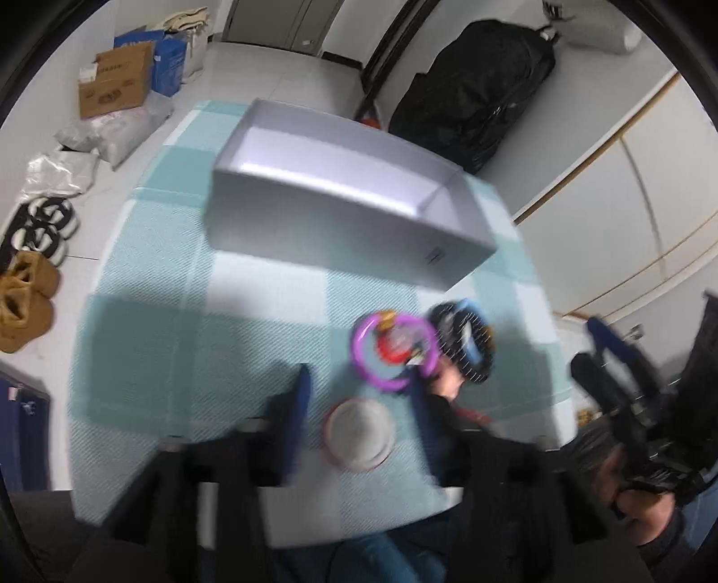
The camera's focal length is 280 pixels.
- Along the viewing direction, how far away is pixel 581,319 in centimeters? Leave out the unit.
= 106.0
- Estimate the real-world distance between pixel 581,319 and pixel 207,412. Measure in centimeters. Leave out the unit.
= 153.3
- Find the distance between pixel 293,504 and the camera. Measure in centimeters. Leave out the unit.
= 10.9
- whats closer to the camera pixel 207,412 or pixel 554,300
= pixel 207,412
